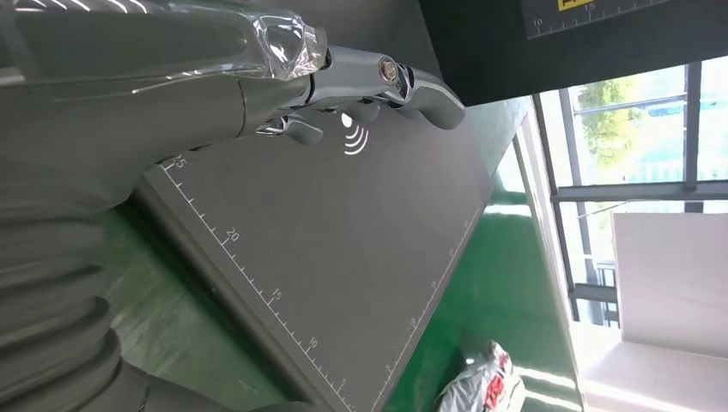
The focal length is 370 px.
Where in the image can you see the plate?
(344, 257)

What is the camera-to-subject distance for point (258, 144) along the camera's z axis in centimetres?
19.0
